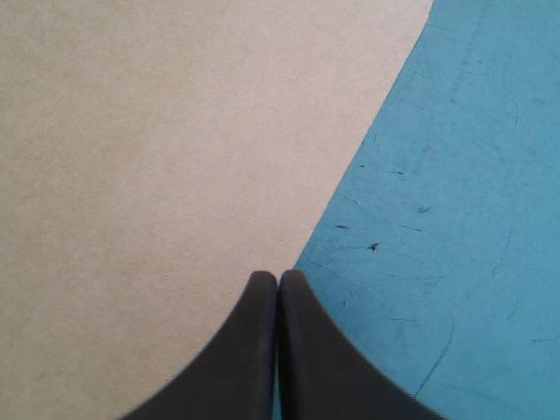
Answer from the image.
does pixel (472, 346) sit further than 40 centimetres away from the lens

No

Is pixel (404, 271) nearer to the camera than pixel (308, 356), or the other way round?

Pixel (308, 356)

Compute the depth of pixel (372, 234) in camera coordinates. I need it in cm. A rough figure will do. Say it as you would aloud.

Twenty-four centimetres

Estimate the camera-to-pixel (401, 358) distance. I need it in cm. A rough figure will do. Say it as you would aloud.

Twenty-four centimetres

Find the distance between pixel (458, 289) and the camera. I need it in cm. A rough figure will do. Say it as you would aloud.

Twenty-five centimetres

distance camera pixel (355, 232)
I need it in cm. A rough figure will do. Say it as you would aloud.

Twenty-four centimetres

